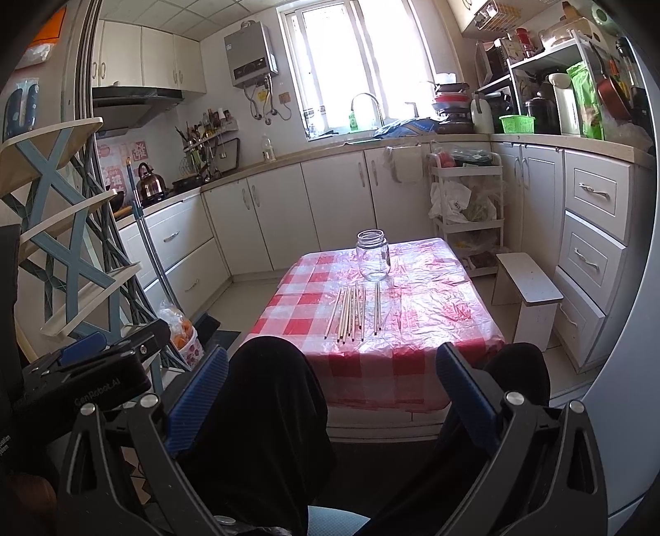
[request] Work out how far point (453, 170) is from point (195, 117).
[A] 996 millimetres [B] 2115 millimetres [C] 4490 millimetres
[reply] [B]
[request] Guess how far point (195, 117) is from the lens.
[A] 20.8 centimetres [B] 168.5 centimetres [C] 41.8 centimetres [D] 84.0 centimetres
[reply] [B]
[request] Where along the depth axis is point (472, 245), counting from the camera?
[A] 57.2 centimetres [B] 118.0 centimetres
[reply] [B]
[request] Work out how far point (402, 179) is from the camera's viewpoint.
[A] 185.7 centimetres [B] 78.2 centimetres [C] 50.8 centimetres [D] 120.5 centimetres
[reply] [D]
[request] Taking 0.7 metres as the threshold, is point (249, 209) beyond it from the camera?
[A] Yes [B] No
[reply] [A]
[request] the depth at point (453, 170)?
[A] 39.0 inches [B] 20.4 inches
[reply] [A]
